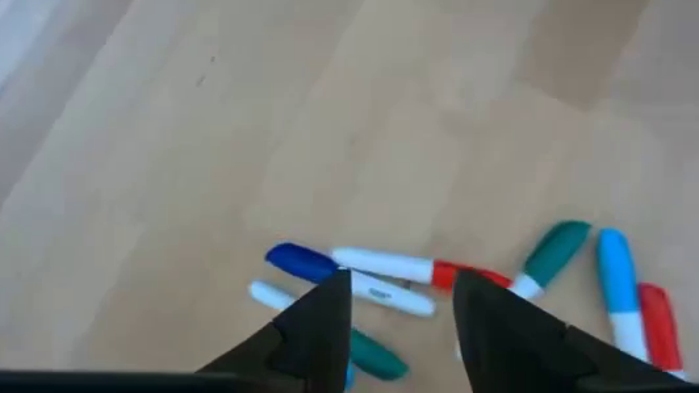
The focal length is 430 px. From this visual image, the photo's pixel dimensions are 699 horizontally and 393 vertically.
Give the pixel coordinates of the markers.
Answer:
(452, 281)

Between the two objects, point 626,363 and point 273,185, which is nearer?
point 626,363

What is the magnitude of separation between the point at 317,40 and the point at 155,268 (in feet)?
0.544

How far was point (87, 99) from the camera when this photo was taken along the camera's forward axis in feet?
0.901

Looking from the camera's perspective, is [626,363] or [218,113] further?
[218,113]

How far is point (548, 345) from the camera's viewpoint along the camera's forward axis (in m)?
0.064

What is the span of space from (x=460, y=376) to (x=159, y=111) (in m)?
0.232

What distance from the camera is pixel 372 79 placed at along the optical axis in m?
0.252

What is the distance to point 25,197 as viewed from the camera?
0.866 feet

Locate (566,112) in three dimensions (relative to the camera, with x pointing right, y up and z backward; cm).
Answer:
(11.8, 4.6, -23.2)

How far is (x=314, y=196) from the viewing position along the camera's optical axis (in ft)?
0.786

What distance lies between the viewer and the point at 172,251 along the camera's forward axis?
243mm

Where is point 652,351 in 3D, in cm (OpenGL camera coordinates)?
(14.0, -7.2, -19.1)

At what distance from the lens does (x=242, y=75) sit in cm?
26.4

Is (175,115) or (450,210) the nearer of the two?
(450,210)

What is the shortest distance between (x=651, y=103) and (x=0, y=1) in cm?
42.2

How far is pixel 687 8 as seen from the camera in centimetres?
23.7

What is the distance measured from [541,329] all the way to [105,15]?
0.326 metres
